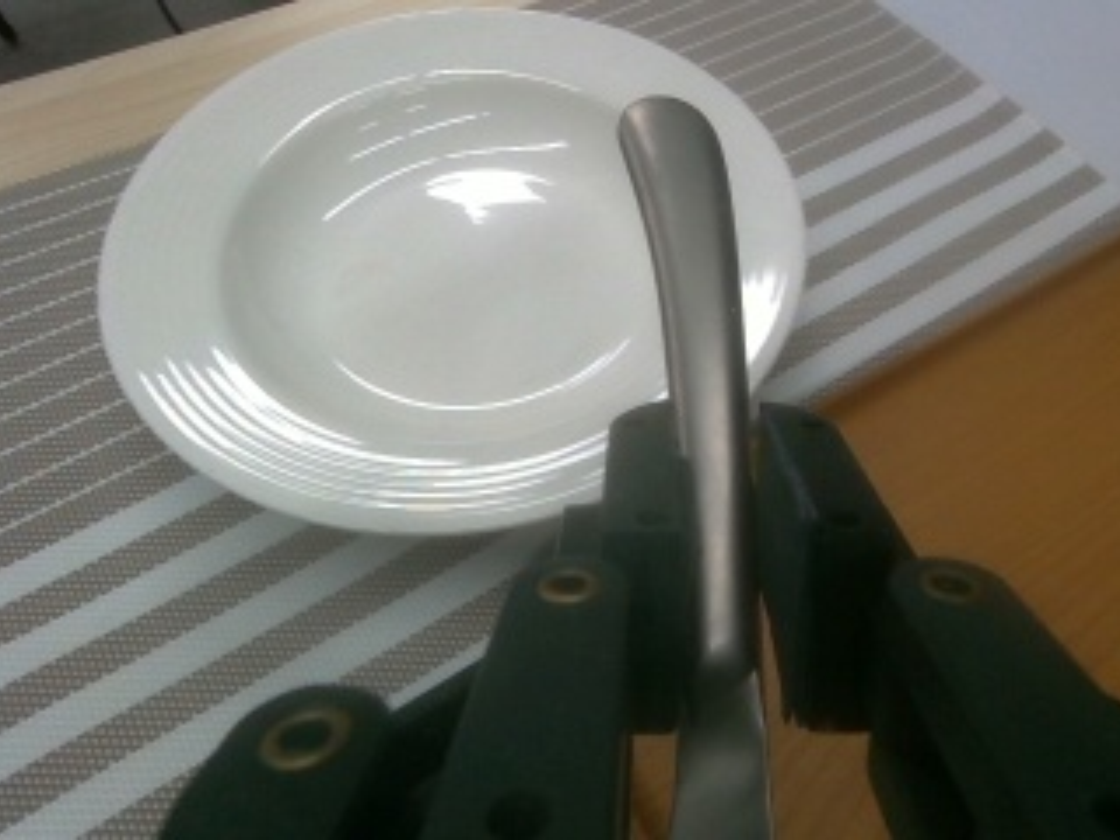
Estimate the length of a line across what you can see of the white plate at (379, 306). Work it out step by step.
Actual size ~ 20.4 cm
Opposite edges: (103, 271), (799, 271)
Size in pixels = 799 - 103 = 696 px
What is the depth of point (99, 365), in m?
0.241
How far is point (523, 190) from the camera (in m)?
0.278
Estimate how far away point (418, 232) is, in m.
0.267
